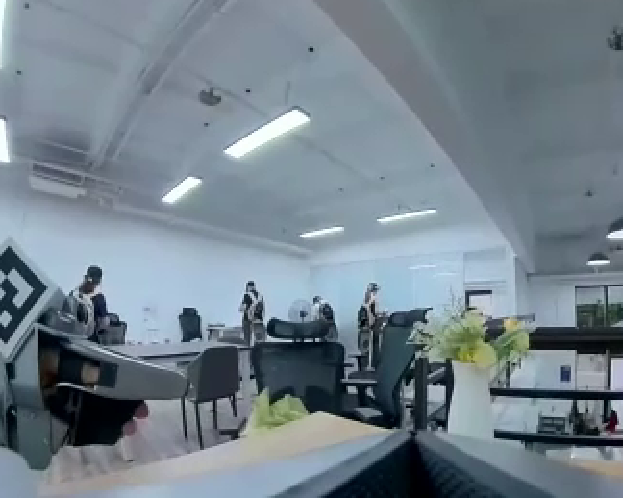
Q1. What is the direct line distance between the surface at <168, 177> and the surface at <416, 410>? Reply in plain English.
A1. Best guess: 583 centimeters.

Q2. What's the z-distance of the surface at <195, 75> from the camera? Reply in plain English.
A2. About 319 centimeters from the camera.

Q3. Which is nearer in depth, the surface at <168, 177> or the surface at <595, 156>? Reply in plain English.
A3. The surface at <595, 156>, by the look of it.

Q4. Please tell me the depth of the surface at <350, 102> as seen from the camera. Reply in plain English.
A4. Maybe 340 centimeters.

